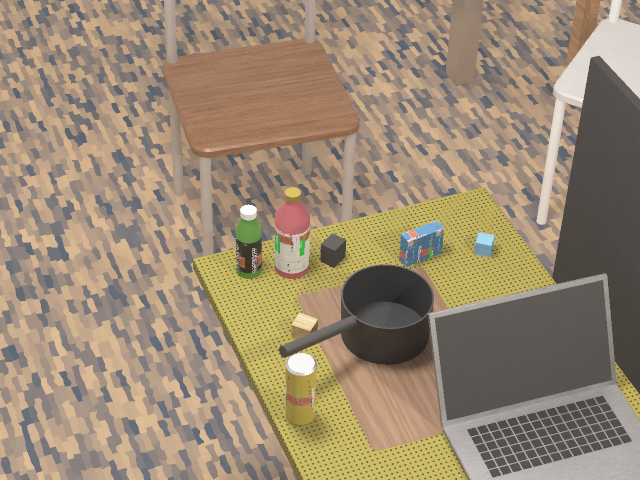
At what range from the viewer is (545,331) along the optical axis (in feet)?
8.550

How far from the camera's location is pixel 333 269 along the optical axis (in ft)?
9.508

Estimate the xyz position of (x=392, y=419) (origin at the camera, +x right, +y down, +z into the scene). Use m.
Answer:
(0.127, 0.315, 2.611)

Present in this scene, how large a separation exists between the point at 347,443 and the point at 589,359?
0.460 m

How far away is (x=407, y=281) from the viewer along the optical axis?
9.120ft

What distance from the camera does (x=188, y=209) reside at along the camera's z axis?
4.209m

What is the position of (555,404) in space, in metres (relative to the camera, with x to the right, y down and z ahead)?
(0.417, 0.291, 2.631)

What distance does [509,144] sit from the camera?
446.8 cm

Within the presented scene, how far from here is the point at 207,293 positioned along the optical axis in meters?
2.861

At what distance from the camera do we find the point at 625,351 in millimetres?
3147

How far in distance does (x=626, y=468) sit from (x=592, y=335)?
0.814 ft

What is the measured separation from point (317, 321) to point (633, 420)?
0.596m

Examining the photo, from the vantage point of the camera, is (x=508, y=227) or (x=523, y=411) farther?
(x=508, y=227)

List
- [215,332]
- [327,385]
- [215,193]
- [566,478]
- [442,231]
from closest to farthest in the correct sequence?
[566,478] → [327,385] → [442,231] → [215,332] → [215,193]

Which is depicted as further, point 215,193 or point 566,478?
point 215,193

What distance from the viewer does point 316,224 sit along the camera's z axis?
13.692 feet

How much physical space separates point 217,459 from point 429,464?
1090 millimetres
